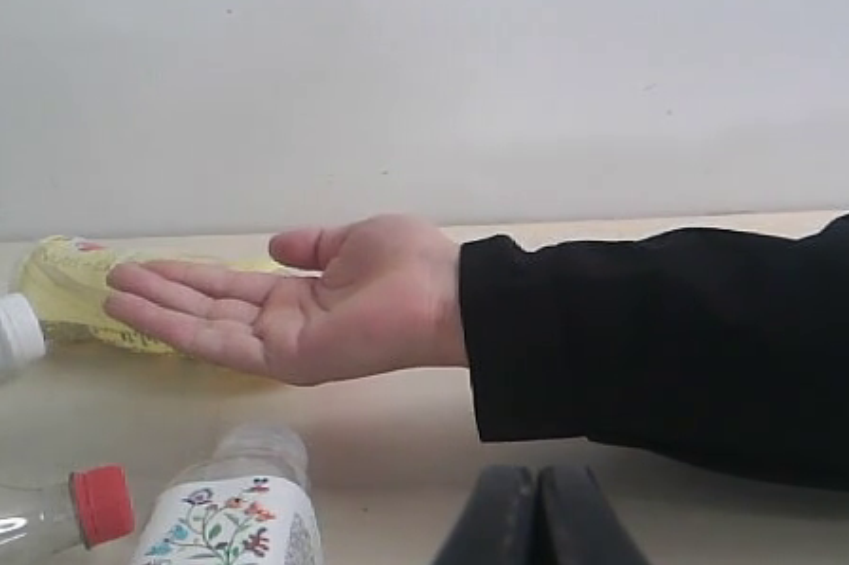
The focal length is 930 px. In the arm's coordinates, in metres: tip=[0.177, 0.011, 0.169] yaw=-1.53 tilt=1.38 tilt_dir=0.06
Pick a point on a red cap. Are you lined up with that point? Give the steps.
Red cap: pixel (99, 490)
Going straight down, the gripper lands: below the image
Gap right in the image ~ -0.184 m
Gap up in the image ~ 0.204 m
Image right, in the arm's axes = (cos(yaw), sin(yaw)) = (cos(-1.53), sin(-1.53)) = (0.041, -0.999)
Image up, in the arm's axes = (-sin(yaw), cos(yaw)) = (0.999, 0.041)
Move = gap right * image right + gap up * image up = -0.184 * (0.041, -0.999) + 0.204 * (0.999, 0.041) = (0.196, 0.192) m
Target = tip + move = (0.177, 0.011) + (0.196, 0.192) = (0.373, 0.203) m
Distance to move = sqrt(0.196**2 + 0.192**2) = 0.274 m
Lined up (within 0.02 m)? 0.274 >= 0.02, so no
